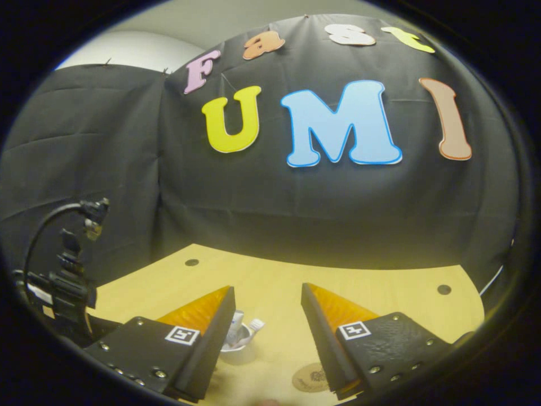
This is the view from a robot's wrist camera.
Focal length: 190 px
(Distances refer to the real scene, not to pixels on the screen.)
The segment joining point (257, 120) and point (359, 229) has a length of 56 centimetres.
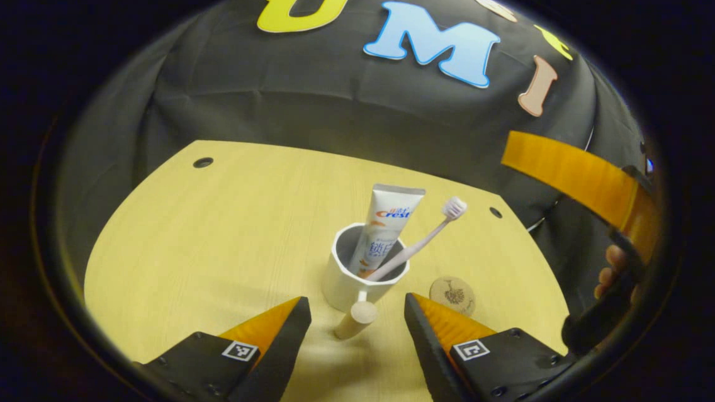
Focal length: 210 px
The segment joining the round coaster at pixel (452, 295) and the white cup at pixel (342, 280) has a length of 21 centimetres.
